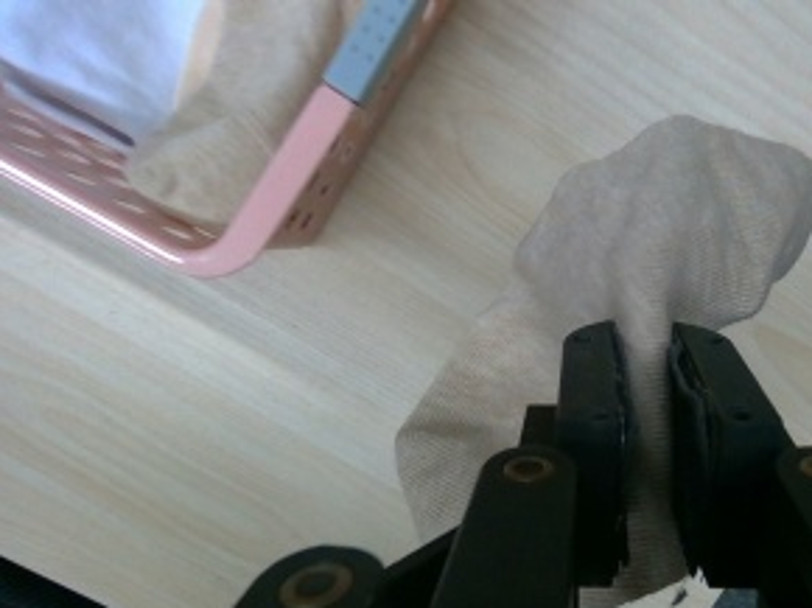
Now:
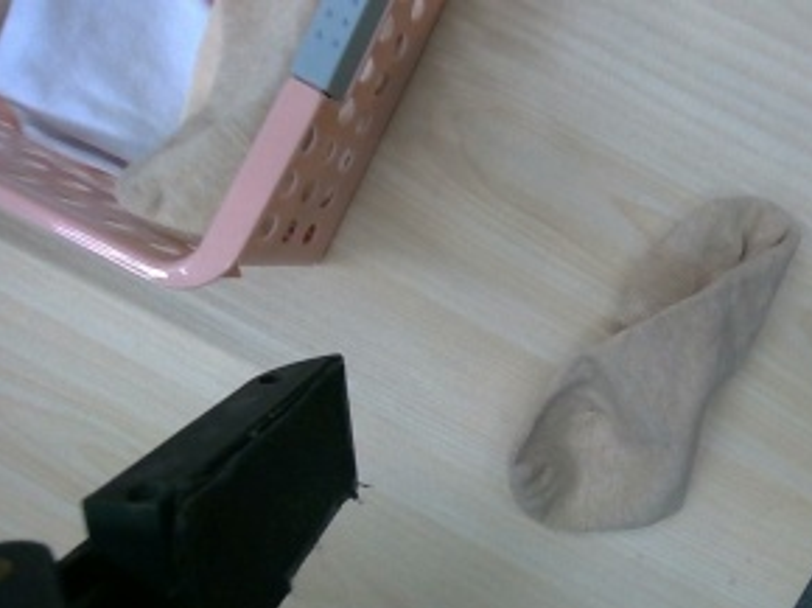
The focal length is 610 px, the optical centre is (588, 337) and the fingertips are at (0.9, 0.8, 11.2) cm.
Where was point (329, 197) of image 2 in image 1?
[327, 185]
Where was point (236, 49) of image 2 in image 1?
[238, 26]
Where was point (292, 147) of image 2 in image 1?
[321, 151]
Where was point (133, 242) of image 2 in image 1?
[145, 224]
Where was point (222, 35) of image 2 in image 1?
[223, 10]
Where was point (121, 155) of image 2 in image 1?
[114, 125]
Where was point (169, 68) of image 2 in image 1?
[165, 38]
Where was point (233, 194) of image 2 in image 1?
[259, 192]
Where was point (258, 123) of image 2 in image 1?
[283, 122]
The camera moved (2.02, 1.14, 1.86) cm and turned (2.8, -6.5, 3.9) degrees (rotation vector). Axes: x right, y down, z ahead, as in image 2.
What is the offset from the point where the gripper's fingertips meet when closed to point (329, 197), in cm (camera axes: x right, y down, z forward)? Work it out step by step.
Same point in image 1: (327, 185)
Lens distortion: small
With the camera's turn undone = (327, 185) rotated by (-2.8, 6.5, -3.9) degrees = (399, 237)
Shift in x = 399 - 329 = 70 px
Pixels from centre = 399 - 588 = -189 px
Depth = (focal length * move right - pixels from centre * move ahead) / shift = (610 * 2.02 - (-189) * 1.86) / 70 = (1232.2 - (-351.54)) / 70 = 1583.74 / 70 = 22.6 cm
Right of the camera = (x - centre x) * depth / focal length = (329 - 588) * 22.6 / 610 = -9.6 cm
Down from the camera = (y - centre y) * depth / focal length = (197 - 337) * 22.6 / 610 = -5.2 cm
From the fingertips = (right, down, depth) - fingertips = (-9.6, -5.2, 22.6) - (0.9, 0.8, 11.2) = (-10.5, -6.0, 11.4) cm
Between the fingers? no
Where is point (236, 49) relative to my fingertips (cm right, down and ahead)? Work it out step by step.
Same point in image 1: (238, 26)
Lens distortion: small
With the camera's turn undone = (238, 26) rotated by (-2.8, 6.5, -3.9) degrees = (314, 99)
Shift in x = 314 - 236 = 78 px
Pixels from centre = 314 - 588 = -274 px
Depth = (focal length * move right - pixels from centre * move ahead) / shift = (610 * 2.02 - (-274) * 1.86) / 78 = (1232.2 - (-509.64)) / 78 = 1741.84 / 78 = 22.3 cm
Right of the camera ≈ -13.0 cm
Down from the camera ≈ -10.7 cm
From the fingertips = (right, down, depth) - fingertips = (-13.0, -10.7, 22.3) - (0.9, 0.8, 11.2) = (-13.9, -11.5, 11.1) cm
Between the fingers? no
